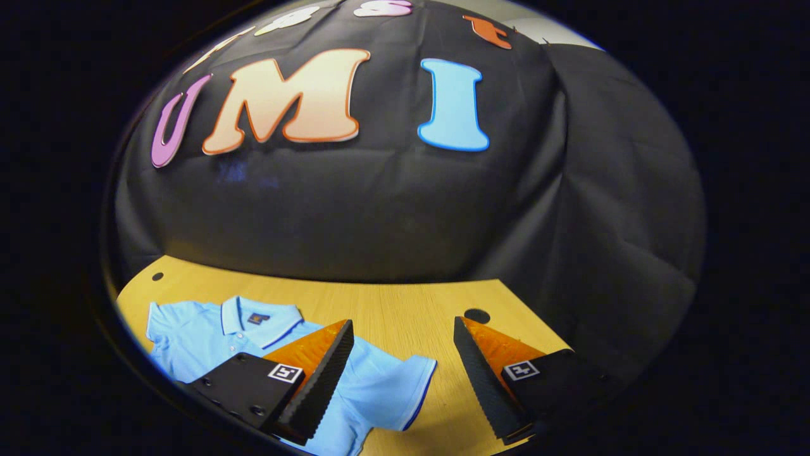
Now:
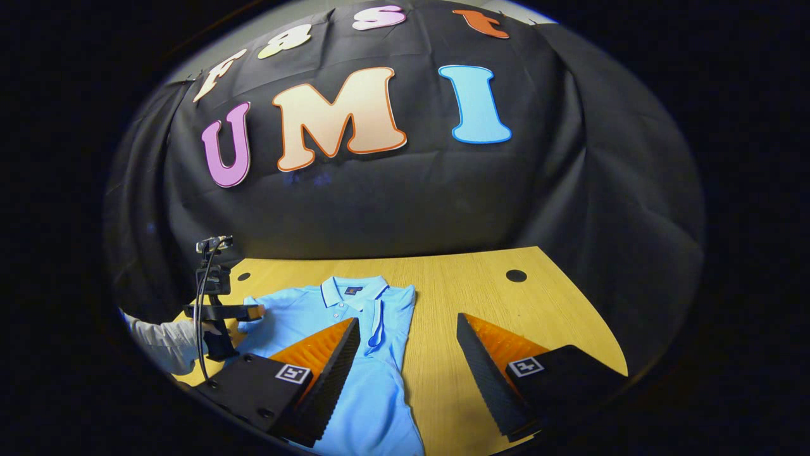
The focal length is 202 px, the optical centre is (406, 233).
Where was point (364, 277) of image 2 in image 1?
[275, 303]
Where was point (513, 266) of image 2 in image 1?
[472, 303]
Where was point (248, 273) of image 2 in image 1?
[162, 274]
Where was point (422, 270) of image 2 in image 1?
[355, 302]
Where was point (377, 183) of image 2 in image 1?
[308, 181]
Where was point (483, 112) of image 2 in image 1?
[461, 113]
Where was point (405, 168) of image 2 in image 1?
[350, 166]
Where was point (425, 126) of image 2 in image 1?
[386, 118]
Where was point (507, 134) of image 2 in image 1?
[484, 143]
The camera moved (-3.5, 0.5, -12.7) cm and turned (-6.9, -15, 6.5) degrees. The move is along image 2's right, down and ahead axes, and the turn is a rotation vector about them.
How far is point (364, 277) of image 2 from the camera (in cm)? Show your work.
In image 1: (275, 303)
Lens distortion: too large to triangulate
Estimated depth ≈ 50.5 cm
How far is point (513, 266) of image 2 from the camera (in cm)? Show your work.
In image 1: (472, 303)
Lens distortion: too large to triangulate
Estimated depth ≈ 46.4 cm
